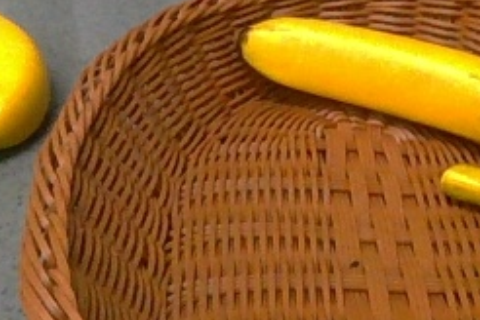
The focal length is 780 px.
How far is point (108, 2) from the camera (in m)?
0.56
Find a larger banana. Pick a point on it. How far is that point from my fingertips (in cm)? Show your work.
Where the fingertips would meet: at (282, 266), depth ≈ 10.0 cm
Larger banana: at (461, 92), depth ≈ 36.1 cm
Ahead = object depth − fingertip depth = 36.1 − 10.0 = 26.1 cm
Right of the fingertips ≈ 10.4 cm
Down from the fingertips ≈ -2.2 cm
Straight-line distance = √(ahead² + right² + down²) = √(26.1² + 10.4² + (-2.2)²) = 28.2 cm
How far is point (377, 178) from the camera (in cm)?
36.0
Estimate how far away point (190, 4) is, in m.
0.39
